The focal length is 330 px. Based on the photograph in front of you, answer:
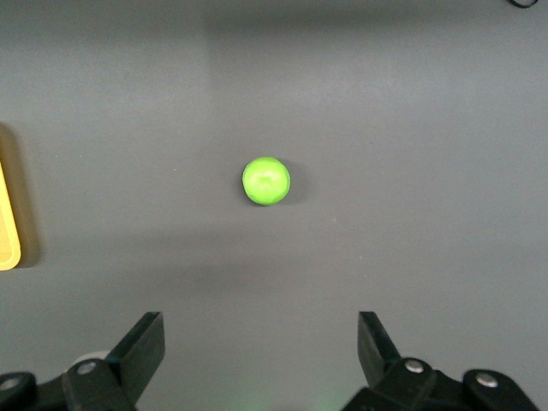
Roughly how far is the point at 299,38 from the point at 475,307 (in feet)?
1.91

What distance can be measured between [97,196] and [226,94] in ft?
0.96

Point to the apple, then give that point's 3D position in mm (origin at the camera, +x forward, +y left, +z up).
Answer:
(266, 181), at (516, 15, 39)

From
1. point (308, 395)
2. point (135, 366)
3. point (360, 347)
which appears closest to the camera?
point (135, 366)

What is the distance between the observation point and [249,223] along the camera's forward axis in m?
0.60

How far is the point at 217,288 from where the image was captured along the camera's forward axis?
62.5 centimetres

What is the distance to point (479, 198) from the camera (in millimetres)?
579

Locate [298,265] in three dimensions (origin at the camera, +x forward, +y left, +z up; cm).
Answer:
(61.2, -4.1, -10.7)

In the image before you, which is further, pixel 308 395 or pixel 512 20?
pixel 308 395

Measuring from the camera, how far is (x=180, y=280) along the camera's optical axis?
622 millimetres

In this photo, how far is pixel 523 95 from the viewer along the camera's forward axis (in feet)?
1.77

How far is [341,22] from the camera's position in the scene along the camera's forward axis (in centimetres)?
52.2

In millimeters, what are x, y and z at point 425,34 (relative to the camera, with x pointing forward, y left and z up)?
(524, -238, 275)

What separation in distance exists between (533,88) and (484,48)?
0.11m

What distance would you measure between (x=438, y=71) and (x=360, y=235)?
302 mm

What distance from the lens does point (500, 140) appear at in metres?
0.56

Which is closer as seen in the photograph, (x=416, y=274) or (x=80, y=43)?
(x=80, y=43)

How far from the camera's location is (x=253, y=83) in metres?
0.54
